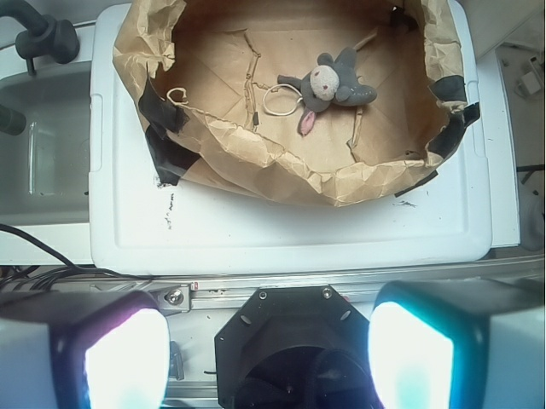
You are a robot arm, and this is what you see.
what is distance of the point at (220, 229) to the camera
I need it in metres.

That's 0.278 m.

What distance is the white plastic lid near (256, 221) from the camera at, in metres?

The depth is 0.277 m.

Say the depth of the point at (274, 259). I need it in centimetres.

I'd estimate 27.5 cm.

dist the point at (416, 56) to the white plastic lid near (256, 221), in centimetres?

Straight line: 22.6 cm.

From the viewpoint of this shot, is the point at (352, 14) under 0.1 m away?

No

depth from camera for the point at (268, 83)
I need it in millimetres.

The camera is 285 mm from the point at (268, 83).

